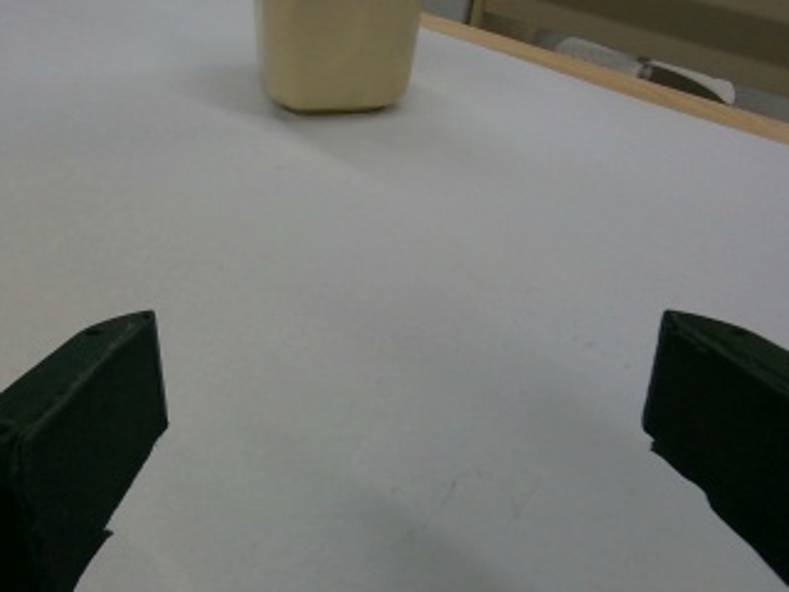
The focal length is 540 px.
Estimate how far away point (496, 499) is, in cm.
15.1
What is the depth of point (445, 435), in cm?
16.4
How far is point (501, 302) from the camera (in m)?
0.206
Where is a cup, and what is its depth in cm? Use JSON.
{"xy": [336, 43], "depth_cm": 26.6}
